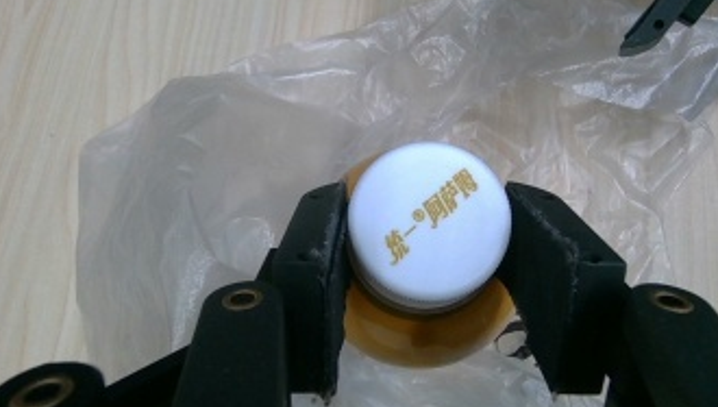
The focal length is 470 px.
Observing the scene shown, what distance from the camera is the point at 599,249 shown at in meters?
0.07

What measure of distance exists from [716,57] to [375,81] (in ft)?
0.54

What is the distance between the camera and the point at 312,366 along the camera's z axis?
7.7cm

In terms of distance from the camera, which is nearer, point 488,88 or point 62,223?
point 488,88

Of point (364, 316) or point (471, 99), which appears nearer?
point (364, 316)

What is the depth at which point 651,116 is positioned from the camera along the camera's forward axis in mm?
249

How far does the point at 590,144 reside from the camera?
0.823ft

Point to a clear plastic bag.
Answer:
(251, 149)

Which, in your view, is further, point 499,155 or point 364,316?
point 499,155

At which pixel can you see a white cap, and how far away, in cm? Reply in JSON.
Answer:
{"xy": [427, 223], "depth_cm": 8.7}

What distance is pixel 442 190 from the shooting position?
8.8 cm

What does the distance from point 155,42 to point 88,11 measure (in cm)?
5.2

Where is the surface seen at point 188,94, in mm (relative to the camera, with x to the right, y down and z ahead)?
(-73, -47, 204)

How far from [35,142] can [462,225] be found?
0.942 feet

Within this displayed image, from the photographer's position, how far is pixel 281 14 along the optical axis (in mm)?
291

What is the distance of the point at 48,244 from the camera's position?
266 millimetres

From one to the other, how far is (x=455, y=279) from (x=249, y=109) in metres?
0.16

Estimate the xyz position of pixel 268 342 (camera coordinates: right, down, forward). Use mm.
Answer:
(-11, 18, 61)

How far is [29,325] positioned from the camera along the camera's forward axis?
256 mm
